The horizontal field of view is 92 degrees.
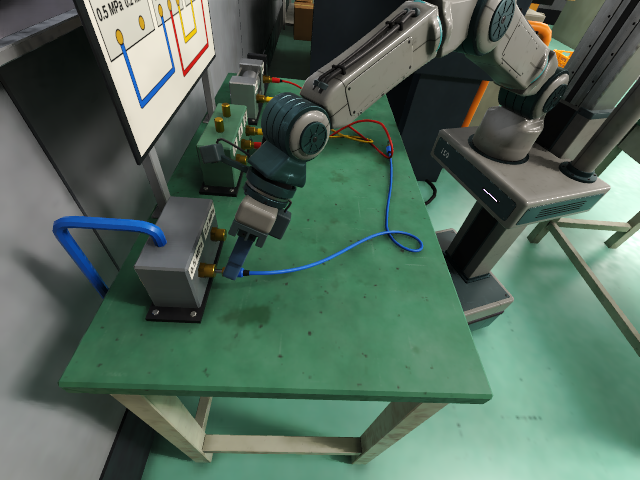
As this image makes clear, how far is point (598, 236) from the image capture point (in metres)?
1.97

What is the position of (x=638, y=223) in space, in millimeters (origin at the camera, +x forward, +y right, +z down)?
(1747, 1799, -93)

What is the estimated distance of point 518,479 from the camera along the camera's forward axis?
1050 millimetres

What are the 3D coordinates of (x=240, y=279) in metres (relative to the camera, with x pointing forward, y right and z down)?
(0.538, -0.138, 0.069)

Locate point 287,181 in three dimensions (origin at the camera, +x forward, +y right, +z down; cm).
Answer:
(39.8, -4.2, -7.5)

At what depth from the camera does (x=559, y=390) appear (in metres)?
1.27

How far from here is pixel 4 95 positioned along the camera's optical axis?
1.491 feet

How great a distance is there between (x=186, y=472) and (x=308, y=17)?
4768 mm

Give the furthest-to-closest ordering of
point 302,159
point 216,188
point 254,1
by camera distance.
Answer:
point 254,1 → point 216,188 → point 302,159

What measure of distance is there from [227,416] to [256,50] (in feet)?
8.72

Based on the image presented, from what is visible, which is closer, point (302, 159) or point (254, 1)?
point (302, 159)

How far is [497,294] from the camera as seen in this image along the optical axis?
4.142 feet

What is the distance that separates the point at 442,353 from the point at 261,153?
1.314 feet

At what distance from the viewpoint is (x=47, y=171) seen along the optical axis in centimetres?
54.0

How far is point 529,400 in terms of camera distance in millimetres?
1233

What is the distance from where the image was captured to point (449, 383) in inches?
17.72

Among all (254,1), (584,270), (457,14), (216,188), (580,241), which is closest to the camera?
(457,14)

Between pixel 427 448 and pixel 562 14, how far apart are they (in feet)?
25.74

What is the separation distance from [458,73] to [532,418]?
5.393 feet

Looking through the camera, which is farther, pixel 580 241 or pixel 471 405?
pixel 580 241

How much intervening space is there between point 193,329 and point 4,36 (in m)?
0.45

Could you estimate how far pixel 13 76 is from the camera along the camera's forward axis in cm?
46.6

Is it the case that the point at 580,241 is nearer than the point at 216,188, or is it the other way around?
the point at 216,188
